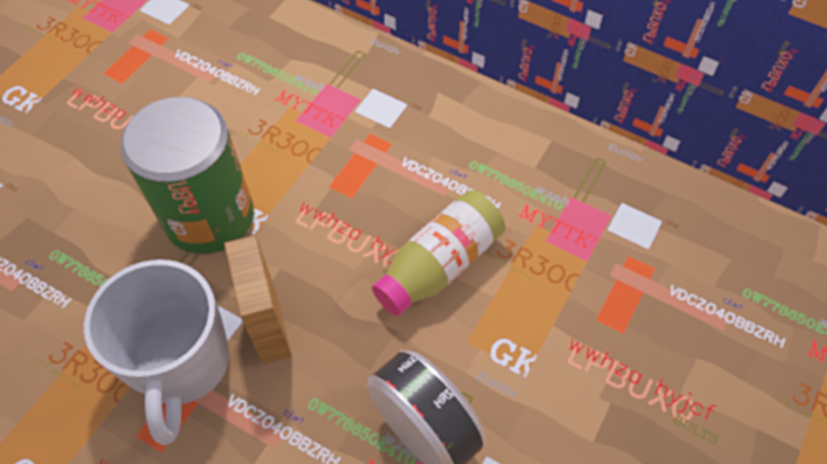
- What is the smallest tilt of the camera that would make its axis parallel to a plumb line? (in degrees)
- 31°.
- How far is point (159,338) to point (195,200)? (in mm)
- 111 mm.
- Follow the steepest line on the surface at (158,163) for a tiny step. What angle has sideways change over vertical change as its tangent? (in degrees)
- 90°.
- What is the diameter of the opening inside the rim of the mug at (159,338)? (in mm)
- 77 mm.
